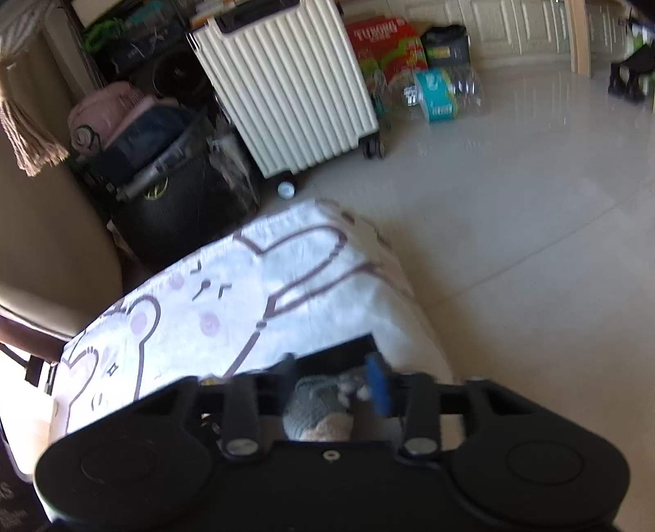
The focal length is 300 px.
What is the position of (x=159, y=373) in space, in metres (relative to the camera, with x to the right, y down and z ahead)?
(-0.231, 0.118, 0.347)

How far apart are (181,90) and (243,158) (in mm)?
582

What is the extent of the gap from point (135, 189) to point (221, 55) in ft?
1.350

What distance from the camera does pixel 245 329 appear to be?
13.53 inches

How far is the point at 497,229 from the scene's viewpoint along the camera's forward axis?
20.57 inches

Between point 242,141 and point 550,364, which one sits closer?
point 550,364

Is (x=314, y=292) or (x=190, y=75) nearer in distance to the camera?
(x=314, y=292)

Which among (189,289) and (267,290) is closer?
(267,290)

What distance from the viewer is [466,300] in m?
0.463

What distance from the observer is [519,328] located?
0.401 metres

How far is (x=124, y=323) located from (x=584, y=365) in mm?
753

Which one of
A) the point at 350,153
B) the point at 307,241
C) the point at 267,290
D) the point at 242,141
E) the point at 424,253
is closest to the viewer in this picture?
the point at 267,290

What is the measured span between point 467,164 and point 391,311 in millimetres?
553

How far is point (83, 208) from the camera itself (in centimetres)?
70.0

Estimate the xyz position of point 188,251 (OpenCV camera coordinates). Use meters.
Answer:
(-0.400, -0.090, 0.772)

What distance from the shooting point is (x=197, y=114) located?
2.443 feet

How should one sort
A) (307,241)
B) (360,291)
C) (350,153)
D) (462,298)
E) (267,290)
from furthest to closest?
(350,153) → (462,298) → (307,241) → (267,290) → (360,291)

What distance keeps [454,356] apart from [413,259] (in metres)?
0.203

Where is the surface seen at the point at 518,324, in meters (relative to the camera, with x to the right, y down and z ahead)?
(0.284, 0.062, 0.406)

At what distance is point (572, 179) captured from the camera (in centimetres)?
52.7

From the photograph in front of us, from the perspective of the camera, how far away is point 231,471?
4.9 centimetres

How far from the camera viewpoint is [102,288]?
0.685 metres

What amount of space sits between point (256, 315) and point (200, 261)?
0.564ft
